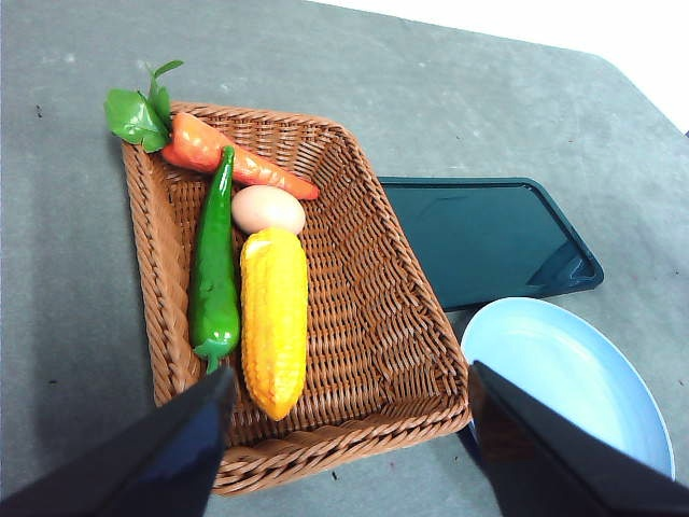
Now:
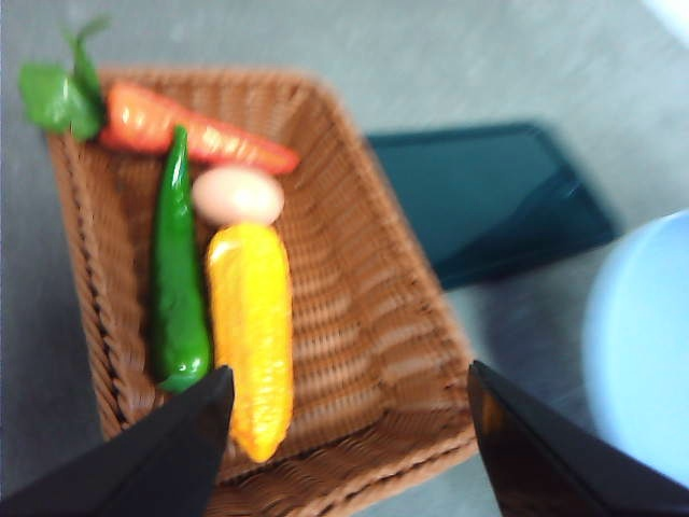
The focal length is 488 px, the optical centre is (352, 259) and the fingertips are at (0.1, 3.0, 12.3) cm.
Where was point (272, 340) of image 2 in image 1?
[292, 317]
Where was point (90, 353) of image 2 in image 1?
[147, 309]
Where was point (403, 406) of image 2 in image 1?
[398, 397]
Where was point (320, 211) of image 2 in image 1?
[336, 231]
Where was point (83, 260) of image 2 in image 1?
[146, 239]
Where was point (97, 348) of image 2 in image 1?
[153, 305]
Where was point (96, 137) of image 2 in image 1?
[161, 151]
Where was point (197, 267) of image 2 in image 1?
[232, 264]
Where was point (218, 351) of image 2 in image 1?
[246, 326]
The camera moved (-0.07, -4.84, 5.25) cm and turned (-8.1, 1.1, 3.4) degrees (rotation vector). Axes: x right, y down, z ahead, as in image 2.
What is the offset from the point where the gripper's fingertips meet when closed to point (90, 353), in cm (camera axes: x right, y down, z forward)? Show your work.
In image 1: (147, 309)
Lens distortion: small
With the camera's turn undone = (147, 309) rotated by (8.1, -1.1, -3.4) degrees = (138, 252)
Shift in y = 252 - 353 = -101 px
Pixels from centre = 252 - 259 = -7 px
Depth = (focal length × move down - pixels from centre × move ahead) / shift = (488 × (-4.84) - (-7) × 5.25) / (-101) = (-2361.92 - (-36.75)) / (-101) = -2325.17 / (-101) = 23.0 cm
Right of the camera ≈ -12.2 cm
Down from the camera ≈ 4.4 cm
Offset = (right, down, depth) - fingertips = (-12.2, 4.4, 23.0) - (0.1, 3.0, 12.3) = (-12.3, 1.4, 10.7) cm
Between the fingers? no
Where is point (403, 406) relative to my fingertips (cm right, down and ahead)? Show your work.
In image 1: (398, 397)
Lens distortion: small
With the camera's turn undone = (398, 397) rotated by (8.1, -1.1, -3.4) degrees = (393, 322)
Shift in y = 322 - 406 = -84 px
Pixels from centre = 322 - 259 = 63 px
Depth = (focal length × move down - pixels from centre × move ahead) / shift = (488 × (-4.84) - 63 × 5.25) / (-84) = (-2361.92 - 330.75) / (-84) = -2692.67 / (-84) = 32.1 cm
Right of the camera = (x - centre x) × depth / focal length = (403 - 352) × 32.1 / 488 = 3.4 cm
Down from the camera = (y - centre y) × depth / focal length = (406 - 259) × 32.1 / 488 = 9.7 cm
Offset = (right, down, depth) - fingertips = (3.4, 9.7, 32.1) - (0.1, 3.0, 12.3) = (3.3, 6.7, 19.8) cm
Between the fingers? no
